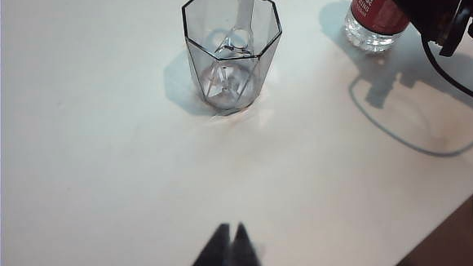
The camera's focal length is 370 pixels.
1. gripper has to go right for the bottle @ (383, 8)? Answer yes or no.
yes
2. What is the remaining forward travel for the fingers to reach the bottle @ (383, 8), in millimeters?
Estimated 299 mm.
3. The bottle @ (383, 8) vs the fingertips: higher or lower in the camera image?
The bottle @ (383, 8) is higher in the camera image.
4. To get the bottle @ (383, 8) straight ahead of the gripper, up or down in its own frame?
You'd move down.
